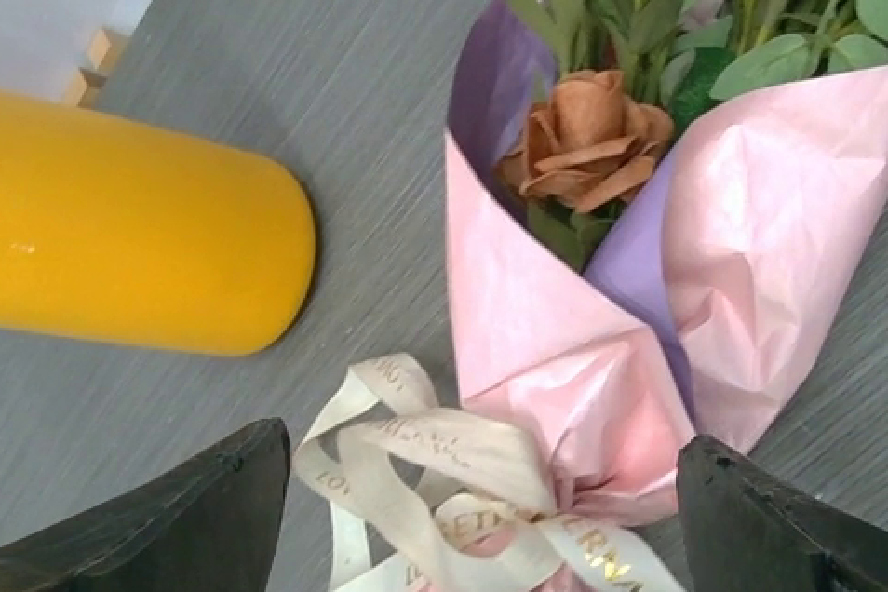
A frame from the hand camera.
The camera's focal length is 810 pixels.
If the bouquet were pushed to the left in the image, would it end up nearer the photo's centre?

yes

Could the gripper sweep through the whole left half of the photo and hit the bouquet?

no

